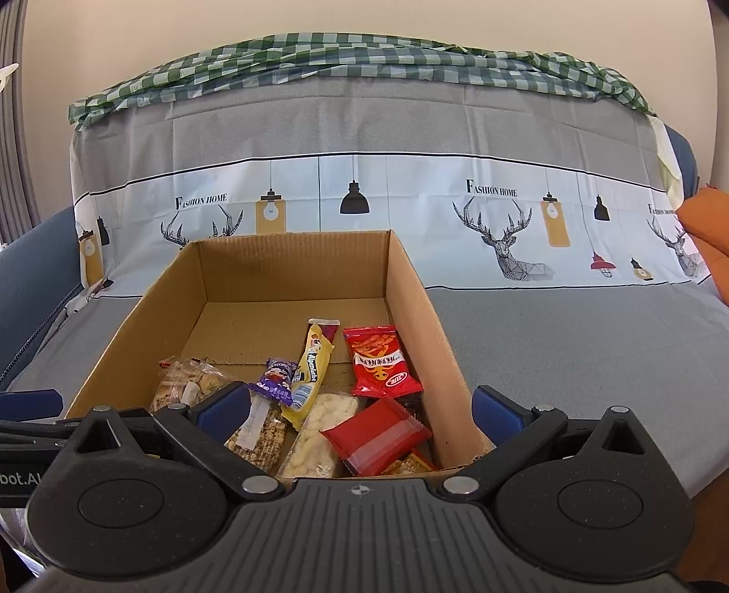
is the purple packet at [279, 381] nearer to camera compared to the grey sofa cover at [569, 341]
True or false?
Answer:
True.
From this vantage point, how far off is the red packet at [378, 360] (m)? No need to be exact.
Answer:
0.36
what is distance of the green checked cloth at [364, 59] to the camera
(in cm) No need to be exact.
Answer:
57
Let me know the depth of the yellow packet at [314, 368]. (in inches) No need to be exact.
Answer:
13
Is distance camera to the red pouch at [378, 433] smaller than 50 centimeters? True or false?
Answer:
True.
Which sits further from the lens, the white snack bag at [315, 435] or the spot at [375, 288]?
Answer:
spot at [375, 288]
